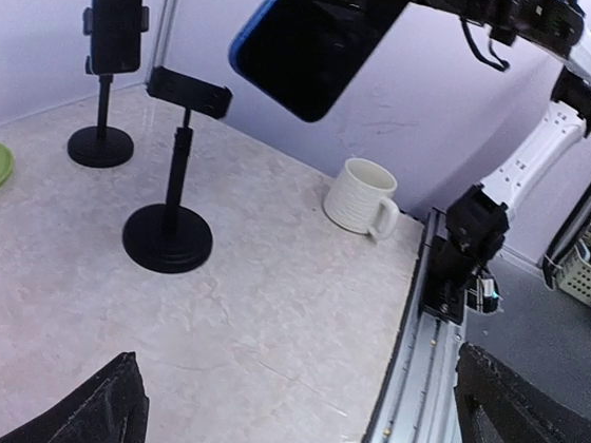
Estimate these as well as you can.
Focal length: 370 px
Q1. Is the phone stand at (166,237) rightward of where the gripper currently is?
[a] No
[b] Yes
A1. a

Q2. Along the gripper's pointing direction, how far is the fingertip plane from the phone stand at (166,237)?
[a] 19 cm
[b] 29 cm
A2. b

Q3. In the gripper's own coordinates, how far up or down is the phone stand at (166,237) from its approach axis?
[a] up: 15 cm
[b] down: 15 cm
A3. b

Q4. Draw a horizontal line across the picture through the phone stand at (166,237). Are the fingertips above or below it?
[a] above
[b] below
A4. b

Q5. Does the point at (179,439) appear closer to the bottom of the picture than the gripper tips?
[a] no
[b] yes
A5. b

